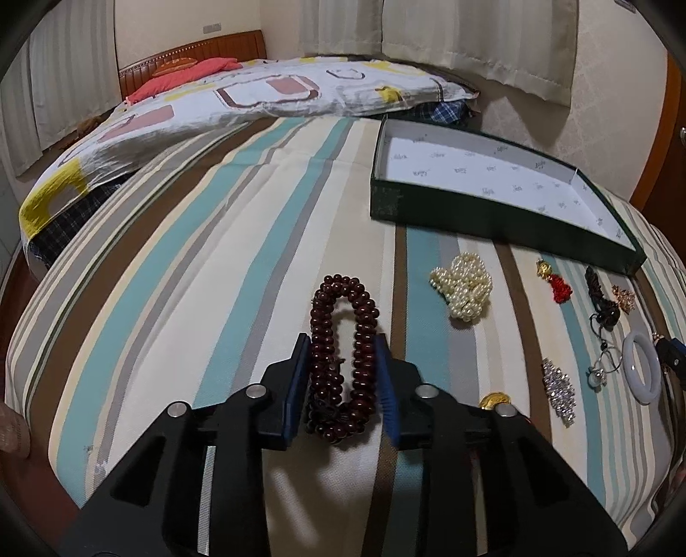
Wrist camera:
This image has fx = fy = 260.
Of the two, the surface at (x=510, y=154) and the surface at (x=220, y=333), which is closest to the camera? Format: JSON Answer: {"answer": "surface at (x=220, y=333)"}
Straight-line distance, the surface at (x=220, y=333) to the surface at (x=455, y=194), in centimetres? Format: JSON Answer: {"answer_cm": 17.6}
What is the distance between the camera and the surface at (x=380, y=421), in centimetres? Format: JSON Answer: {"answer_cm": 10.6}
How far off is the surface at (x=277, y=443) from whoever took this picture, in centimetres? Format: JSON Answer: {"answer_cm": 6.0}
